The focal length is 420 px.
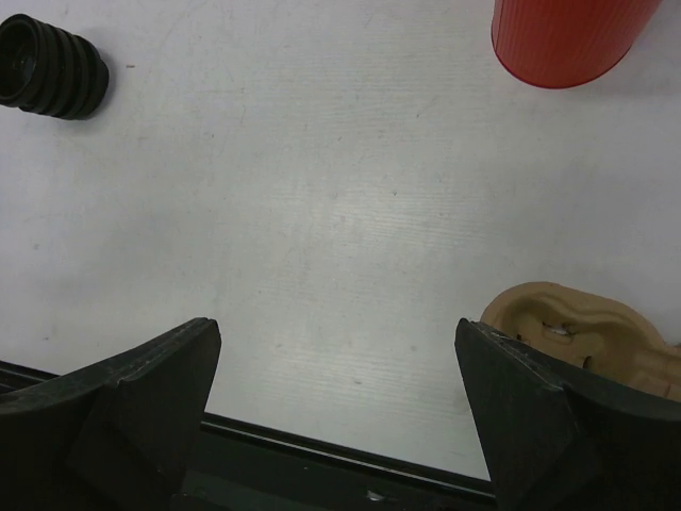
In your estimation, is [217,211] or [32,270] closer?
[217,211]

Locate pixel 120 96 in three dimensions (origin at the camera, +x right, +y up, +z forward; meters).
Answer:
(-0.237, 0.172, 0.452)

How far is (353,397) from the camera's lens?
1.179ft

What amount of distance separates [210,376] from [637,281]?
30.8 centimetres

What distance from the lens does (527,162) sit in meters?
0.33

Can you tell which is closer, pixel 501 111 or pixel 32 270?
pixel 501 111

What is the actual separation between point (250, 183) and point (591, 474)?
14.49 inches

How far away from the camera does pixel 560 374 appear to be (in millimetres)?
90

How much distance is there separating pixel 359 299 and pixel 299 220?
0.09m

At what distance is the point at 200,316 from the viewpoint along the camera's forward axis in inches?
16.07

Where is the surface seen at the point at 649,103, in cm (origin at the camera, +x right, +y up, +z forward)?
(22.9, 11.1, 30.5)

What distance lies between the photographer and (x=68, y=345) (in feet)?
1.50

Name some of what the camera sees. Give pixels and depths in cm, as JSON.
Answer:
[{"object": "pulp carrier", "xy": [579, 326], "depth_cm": 26.9}]

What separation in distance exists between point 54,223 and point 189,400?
457mm

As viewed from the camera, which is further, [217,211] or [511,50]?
[217,211]

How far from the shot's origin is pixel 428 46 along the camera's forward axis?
0.36 metres

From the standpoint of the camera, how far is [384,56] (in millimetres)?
367

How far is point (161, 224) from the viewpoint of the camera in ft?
1.40
